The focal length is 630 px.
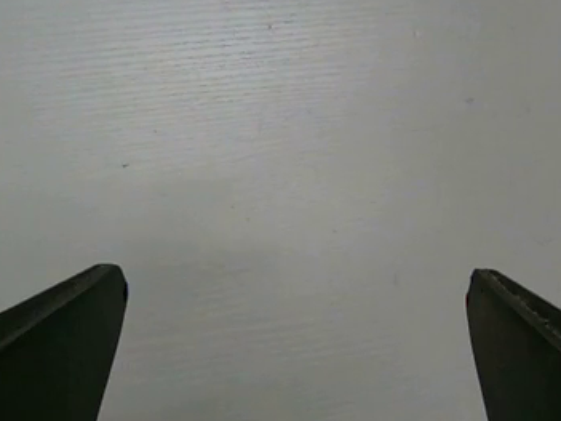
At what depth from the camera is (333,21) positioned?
372 millimetres

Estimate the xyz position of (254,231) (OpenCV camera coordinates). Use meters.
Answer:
(-0.014, 0.012, 0.364)

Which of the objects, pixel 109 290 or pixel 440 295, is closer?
pixel 109 290

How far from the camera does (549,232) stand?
39.2 cm

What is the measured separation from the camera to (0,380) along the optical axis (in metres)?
0.10

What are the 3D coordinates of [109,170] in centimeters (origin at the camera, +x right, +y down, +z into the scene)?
(-9.4, -2.2, 35.2)

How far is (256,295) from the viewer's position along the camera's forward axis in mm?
363

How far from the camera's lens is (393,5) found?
378 mm

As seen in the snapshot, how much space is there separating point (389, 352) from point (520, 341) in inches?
10.82

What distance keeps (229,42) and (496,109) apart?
0.557ft

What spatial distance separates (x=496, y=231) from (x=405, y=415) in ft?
0.41

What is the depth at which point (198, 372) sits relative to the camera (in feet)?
1.17

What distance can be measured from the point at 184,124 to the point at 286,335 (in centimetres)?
13.4

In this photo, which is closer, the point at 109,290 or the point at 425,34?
the point at 109,290

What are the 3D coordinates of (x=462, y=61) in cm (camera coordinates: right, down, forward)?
(11.4, -9.3, 38.4)

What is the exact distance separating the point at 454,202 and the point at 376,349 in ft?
0.33

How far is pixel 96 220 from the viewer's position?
0.35 metres

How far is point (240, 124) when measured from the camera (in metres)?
0.36

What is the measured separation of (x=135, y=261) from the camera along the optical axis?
1.159ft

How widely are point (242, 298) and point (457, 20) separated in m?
0.21
